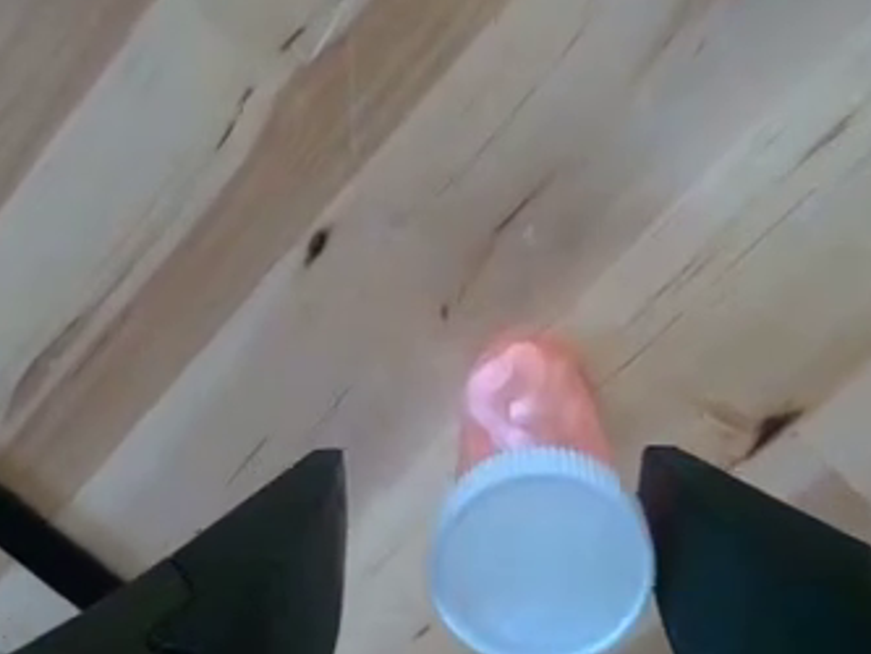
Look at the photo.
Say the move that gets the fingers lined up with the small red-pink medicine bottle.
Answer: Roughly 0.3cm to the right and 0.4cm down.
